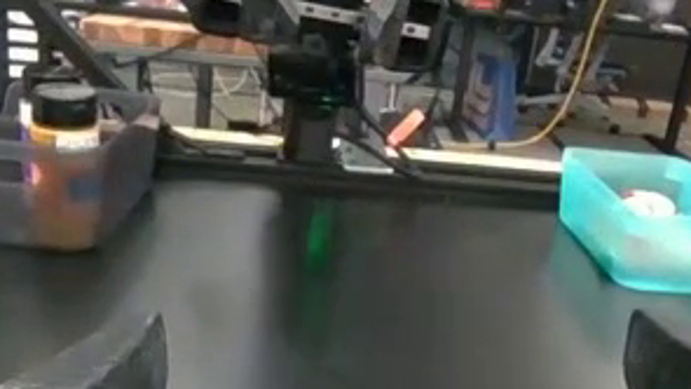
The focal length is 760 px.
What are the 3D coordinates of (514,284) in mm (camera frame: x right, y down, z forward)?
(129, 69, 585)

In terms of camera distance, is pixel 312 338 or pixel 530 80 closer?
pixel 312 338

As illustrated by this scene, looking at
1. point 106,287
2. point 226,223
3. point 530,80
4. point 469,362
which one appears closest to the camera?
point 469,362

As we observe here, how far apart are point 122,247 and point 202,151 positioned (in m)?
0.195

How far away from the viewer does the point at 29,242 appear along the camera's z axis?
21.55 inches

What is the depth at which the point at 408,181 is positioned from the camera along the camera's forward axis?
0.759 meters

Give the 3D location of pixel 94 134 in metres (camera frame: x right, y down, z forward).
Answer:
(-0.176, -0.042, 0.538)

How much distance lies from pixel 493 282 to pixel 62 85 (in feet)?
1.138

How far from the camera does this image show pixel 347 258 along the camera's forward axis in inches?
23.49

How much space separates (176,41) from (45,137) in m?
1.223

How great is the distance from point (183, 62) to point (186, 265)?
1.246 metres

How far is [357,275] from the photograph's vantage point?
0.569 meters

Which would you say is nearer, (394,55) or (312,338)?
(312,338)

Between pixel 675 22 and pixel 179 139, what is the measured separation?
3.877 meters

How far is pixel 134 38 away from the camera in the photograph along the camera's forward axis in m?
1.674

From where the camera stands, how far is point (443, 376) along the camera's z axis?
446 mm

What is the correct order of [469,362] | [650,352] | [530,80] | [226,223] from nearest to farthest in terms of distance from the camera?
[650,352], [469,362], [226,223], [530,80]

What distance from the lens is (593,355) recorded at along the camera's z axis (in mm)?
491

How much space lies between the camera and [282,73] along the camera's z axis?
718 mm

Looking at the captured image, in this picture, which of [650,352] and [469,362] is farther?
[469,362]

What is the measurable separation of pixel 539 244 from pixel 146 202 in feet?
1.139

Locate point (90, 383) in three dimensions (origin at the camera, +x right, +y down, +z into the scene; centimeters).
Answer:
(-2.7, 2.0, 7.9)

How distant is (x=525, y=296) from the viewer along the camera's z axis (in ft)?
1.865
